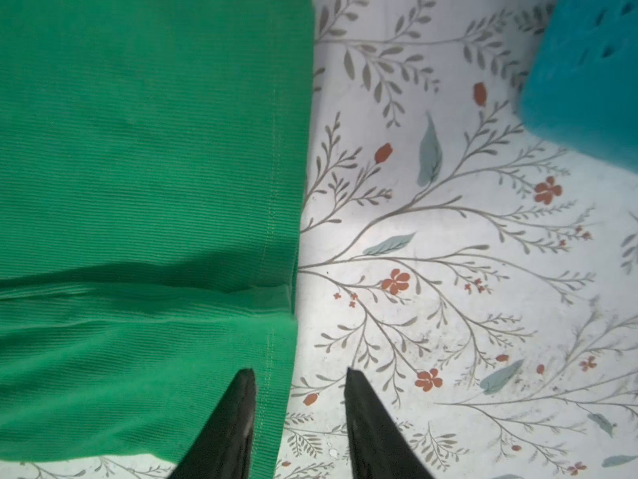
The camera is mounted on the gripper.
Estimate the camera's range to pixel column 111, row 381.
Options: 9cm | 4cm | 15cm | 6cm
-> 15cm
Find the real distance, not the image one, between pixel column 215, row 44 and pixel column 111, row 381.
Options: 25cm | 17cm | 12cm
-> 17cm
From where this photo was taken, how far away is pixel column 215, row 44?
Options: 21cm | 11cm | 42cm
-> 11cm
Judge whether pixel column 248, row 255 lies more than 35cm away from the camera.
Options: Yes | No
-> No
